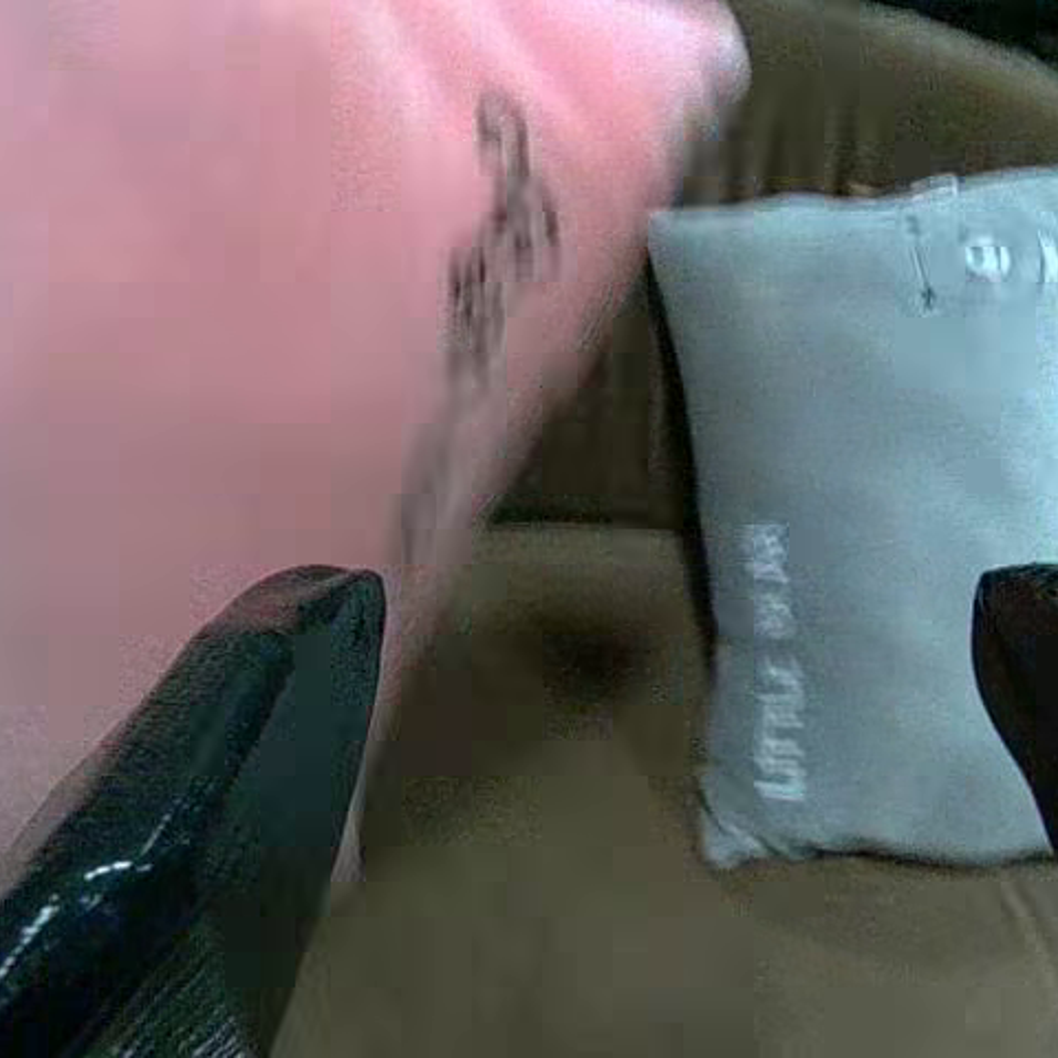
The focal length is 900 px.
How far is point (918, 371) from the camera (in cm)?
51.5
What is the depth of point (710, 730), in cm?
54.2
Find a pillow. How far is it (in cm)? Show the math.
Pixel: (884, 351)
Endpoints: (876, 202), (933, 860)
Apparent span = √((933 − 876)² + (860 − 202)²) = 660 px
Actual span ≈ 39.2 cm
Distance = focal length × actual span ÷ apparent span = 900 × 39.2 ÷ 660 = 53.5 cm
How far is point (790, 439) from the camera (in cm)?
53.4
